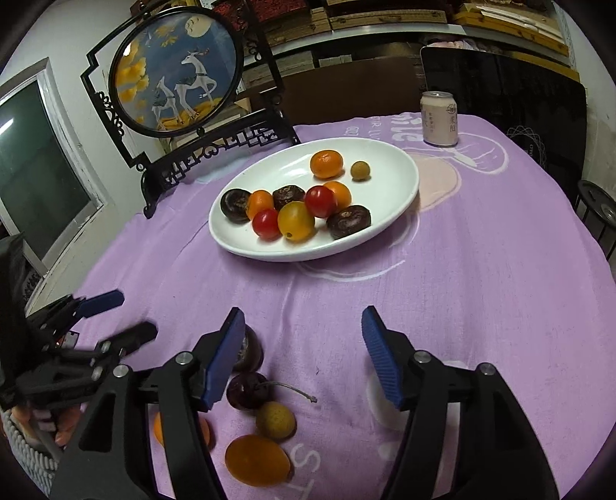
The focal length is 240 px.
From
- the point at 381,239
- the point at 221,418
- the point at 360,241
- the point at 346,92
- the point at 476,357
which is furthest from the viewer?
the point at 346,92

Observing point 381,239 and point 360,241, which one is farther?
point 381,239

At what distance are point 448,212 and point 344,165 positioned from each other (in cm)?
16.7

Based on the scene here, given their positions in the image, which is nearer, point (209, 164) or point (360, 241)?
point (360, 241)

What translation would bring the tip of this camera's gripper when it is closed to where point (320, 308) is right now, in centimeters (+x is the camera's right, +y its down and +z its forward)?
(1.1, 0.9, 5.6)

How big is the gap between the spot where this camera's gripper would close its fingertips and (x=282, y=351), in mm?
56

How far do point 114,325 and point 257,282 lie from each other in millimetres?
225

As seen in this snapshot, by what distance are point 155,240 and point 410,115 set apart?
590mm

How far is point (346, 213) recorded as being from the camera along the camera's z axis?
0.695 ft

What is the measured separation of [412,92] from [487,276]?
101.7 cm

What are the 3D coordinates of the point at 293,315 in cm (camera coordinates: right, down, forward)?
(-0.9, 5.2, 18.6)

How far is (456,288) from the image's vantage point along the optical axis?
154 millimetres

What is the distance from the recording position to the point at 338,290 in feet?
0.631

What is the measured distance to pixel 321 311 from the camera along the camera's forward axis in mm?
183

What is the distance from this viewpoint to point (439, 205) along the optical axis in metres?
0.222

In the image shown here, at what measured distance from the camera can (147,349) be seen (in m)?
0.196

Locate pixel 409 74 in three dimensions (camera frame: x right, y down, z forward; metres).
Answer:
(0.451, -0.766, 0.737)

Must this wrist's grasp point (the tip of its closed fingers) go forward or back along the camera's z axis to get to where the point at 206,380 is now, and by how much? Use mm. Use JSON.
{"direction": "back", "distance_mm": 62}

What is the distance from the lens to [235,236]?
10.31 inches

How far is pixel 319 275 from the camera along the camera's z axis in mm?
208

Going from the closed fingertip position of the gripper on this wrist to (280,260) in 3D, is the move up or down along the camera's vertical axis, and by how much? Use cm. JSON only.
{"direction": "up", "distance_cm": 2.8}

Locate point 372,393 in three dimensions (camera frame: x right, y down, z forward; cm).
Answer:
(4.3, 9.0, 12.6)

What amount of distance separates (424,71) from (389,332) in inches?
43.12

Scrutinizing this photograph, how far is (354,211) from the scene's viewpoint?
20.8 centimetres

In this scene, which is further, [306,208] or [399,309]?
[306,208]

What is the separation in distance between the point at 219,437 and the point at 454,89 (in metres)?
2.992

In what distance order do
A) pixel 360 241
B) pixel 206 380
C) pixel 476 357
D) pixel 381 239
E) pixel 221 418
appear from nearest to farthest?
pixel 206 380 < pixel 476 357 < pixel 221 418 < pixel 360 241 < pixel 381 239
